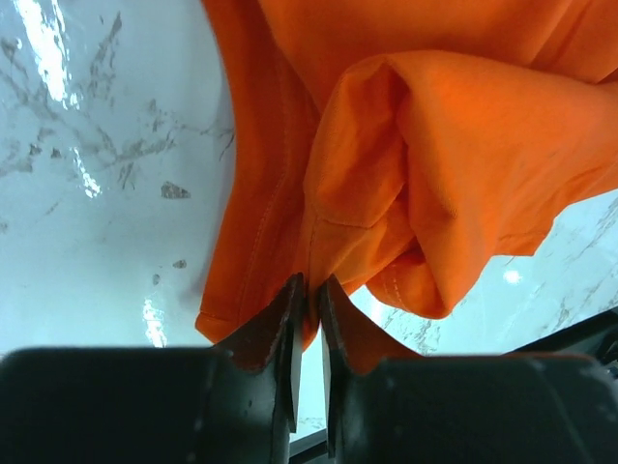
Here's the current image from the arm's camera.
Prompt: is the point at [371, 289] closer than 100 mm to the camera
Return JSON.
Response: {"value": false}

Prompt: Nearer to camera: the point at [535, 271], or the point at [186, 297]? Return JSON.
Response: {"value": "point at [186, 297]"}

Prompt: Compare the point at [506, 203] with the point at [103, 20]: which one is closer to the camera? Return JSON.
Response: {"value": "point at [103, 20]"}

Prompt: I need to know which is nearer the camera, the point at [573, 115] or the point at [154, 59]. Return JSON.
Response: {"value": "point at [154, 59]"}

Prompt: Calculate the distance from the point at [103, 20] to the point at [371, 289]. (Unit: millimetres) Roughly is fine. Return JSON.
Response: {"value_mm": 145}

